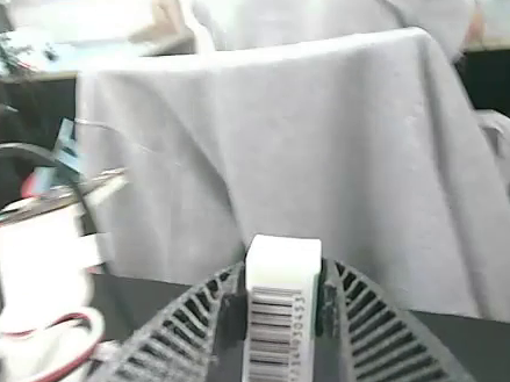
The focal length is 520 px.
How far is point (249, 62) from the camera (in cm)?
68.4
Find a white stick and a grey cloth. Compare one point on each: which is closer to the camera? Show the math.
White stick: at (282, 341), depth ≈ 13.0 cm
Grey cloth: at (331, 144), depth ≈ 71.3 cm
Compare the depths: 13.0 < 71.3
Closer to the camera: white stick
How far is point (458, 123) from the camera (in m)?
0.680
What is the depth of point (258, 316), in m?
0.128
